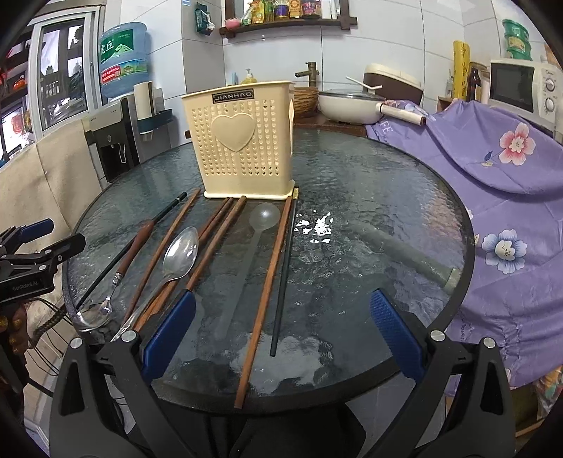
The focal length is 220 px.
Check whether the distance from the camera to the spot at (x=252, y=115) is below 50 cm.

yep

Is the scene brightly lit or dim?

Brightly lit

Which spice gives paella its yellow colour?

Saffron

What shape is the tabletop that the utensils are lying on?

Round

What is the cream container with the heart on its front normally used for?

It is normally used for holding things such as kitchen utensils.

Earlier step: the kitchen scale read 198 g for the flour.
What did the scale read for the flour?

198 g

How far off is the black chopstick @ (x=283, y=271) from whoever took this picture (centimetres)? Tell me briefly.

Looks like 19.4 cm.

